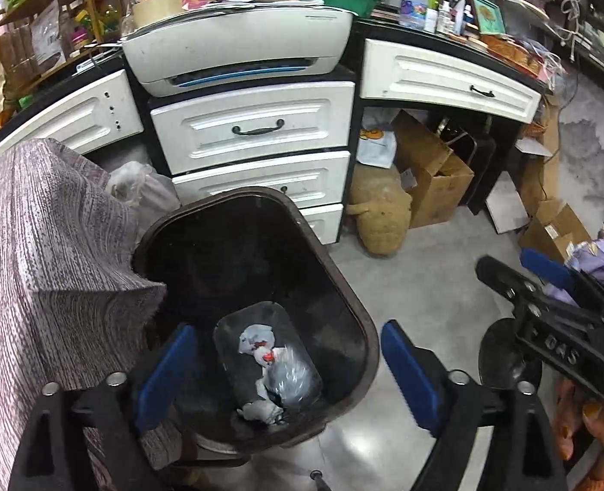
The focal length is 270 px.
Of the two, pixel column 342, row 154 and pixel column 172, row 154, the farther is pixel column 342, row 154.
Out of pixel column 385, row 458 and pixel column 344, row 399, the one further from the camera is pixel column 385, row 458.
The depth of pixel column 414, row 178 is 90.0 centimeters.
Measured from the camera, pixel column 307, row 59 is 41.5 centimeters away.
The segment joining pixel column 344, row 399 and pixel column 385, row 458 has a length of 60.2 centimeters.
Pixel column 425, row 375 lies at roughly 7.0 centimeters from the camera.
